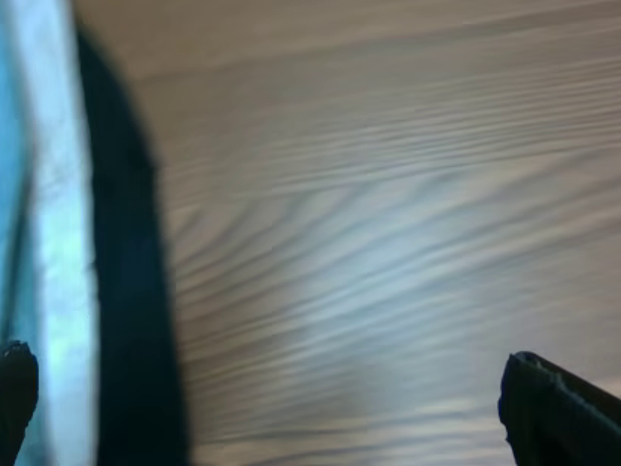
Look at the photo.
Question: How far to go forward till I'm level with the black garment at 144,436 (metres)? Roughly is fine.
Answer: 0.10 metres.

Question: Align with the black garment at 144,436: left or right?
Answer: Left.

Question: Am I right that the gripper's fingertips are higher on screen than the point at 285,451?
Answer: Yes.

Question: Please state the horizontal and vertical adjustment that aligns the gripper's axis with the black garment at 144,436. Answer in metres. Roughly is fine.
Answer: Left by 0.07 metres, down by 0.14 metres.

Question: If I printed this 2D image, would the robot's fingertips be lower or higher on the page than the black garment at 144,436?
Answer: Higher.

